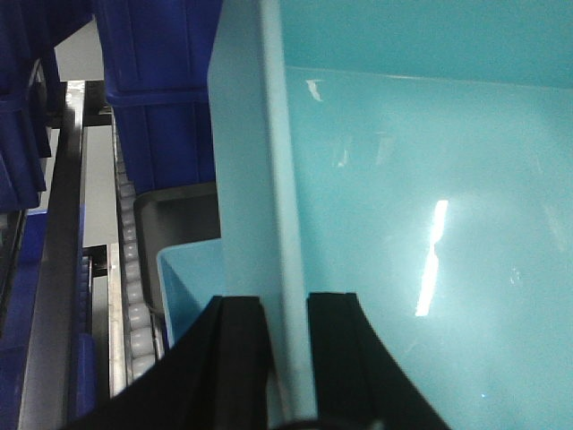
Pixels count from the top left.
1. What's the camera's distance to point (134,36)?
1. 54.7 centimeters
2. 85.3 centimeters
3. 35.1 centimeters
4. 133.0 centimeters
1. 54.7 centimeters
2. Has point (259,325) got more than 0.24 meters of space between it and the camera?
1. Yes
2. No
2. No
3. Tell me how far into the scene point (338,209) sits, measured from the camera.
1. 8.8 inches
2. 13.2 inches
1. 8.8 inches
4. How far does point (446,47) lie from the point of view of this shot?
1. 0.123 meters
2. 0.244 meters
2. 0.244 meters
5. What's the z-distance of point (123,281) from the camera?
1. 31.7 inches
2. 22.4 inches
2. 22.4 inches
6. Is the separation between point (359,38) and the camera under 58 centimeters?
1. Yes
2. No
1. Yes
